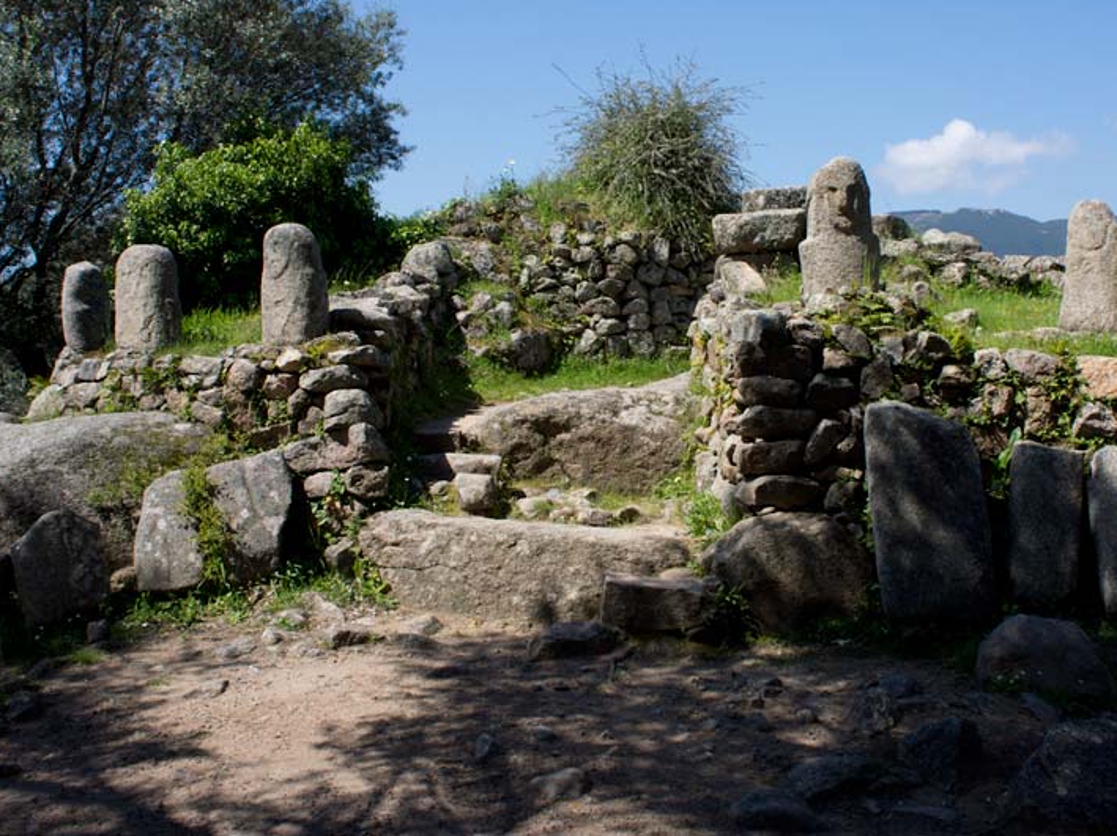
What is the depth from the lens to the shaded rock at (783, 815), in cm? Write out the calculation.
Edge pixels: (729, 810), (825, 824)
Physical size parallel to the image plane ≈ 39.1 cm
Size in pixels = √((825 − 729)² + (824 − 810)²) = 97 px
Focal length ≈ 1120 px
Depth = focal length × physical size / size in pixels = 1120 × 39.1 / 97 = 451.5 cm
